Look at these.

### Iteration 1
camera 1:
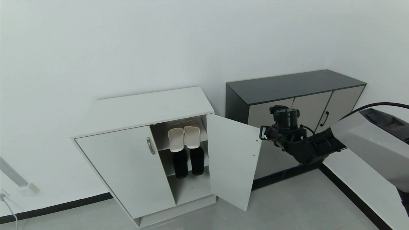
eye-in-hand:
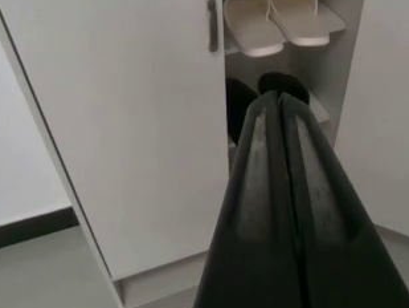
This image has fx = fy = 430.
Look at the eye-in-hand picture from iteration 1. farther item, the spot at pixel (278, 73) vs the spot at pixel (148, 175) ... spot at pixel (278, 73)

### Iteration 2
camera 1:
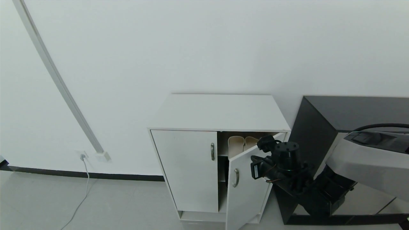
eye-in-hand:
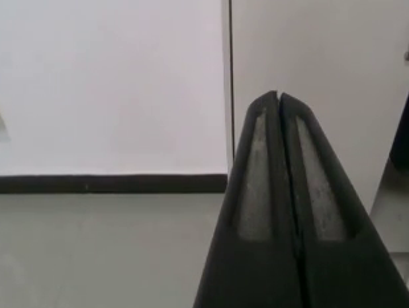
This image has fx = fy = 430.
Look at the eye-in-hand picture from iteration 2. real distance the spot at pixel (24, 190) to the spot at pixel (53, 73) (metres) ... 0.460
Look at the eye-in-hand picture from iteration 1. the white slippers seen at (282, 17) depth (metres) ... 0.779
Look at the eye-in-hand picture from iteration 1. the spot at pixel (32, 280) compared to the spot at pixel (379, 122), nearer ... spot at pixel (379, 122)
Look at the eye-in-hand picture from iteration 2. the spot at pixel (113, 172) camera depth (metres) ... 1.301
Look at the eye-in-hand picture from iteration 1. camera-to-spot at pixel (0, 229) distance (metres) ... 1.205
